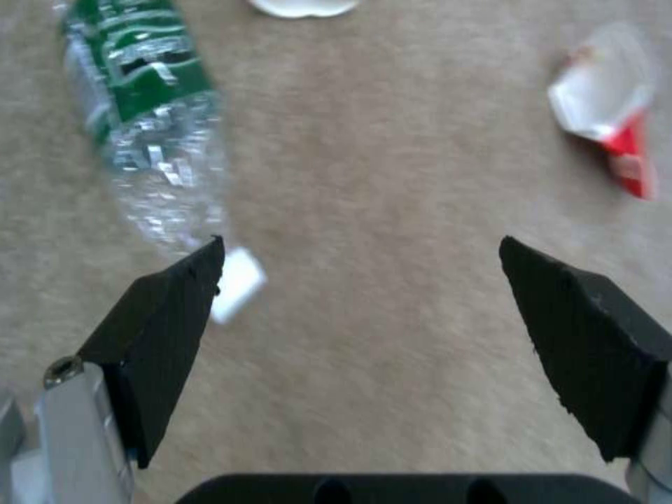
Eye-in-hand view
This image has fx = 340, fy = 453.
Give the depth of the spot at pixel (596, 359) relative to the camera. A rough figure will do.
8cm

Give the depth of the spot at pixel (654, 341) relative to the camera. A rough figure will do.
7cm

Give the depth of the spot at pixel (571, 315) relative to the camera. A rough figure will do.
9cm

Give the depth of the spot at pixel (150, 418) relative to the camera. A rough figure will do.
8cm

